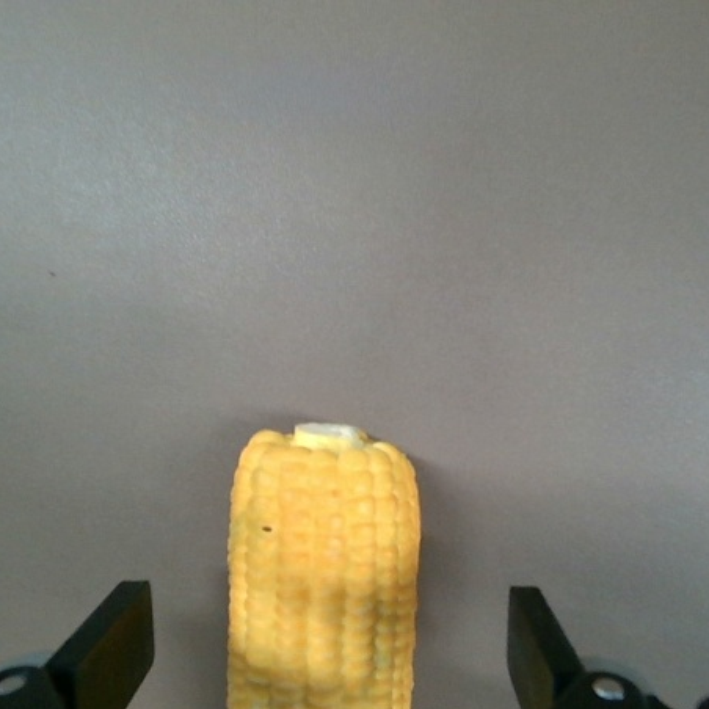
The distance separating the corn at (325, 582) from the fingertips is 2.7 cm.
